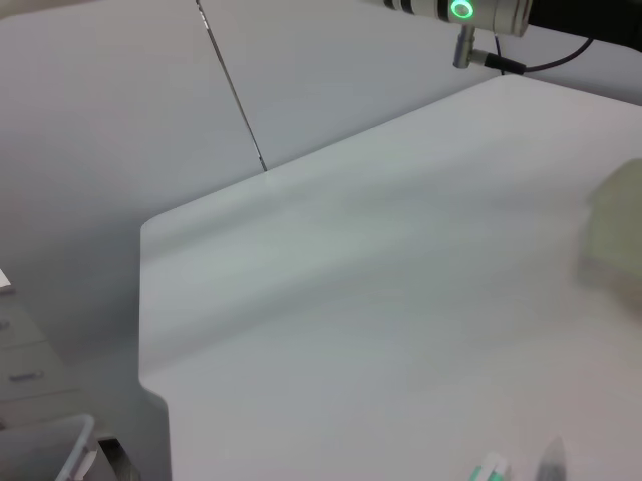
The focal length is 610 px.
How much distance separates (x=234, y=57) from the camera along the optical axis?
83.3 cm

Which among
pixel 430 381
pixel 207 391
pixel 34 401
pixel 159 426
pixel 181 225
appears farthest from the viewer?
pixel 34 401

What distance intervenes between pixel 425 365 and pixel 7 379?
142.2cm

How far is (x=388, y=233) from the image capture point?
0.621m

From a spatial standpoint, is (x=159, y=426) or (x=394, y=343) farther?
(x=159, y=426)

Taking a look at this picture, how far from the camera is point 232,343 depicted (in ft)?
1.766

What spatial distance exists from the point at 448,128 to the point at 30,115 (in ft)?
1.783

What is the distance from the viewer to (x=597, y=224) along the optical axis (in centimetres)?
44.8

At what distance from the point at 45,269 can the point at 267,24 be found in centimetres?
46.3

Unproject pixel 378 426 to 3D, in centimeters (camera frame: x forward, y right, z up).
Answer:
(39.9, 3.3, -12.1)

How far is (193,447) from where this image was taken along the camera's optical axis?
43.8 centimetres

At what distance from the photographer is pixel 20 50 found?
0.749 m

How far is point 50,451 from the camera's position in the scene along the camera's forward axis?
60.54 inches

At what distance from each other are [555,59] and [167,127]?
0.541 m

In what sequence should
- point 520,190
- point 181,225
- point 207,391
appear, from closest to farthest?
point 207,391 < point 520,190 < point 181,225

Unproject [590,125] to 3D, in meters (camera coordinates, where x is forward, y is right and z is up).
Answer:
(0.694, 0.297, 0.132)

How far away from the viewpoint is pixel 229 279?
0.643m

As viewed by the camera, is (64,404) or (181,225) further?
(64,404)

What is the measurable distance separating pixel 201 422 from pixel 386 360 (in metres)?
0.147

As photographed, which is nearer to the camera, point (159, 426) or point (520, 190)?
point (520, 190)

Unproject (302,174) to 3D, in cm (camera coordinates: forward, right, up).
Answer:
(84.4, -3.5, 9.3)

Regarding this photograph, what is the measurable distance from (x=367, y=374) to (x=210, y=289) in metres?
0.250

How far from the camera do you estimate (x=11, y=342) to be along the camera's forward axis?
1.491m
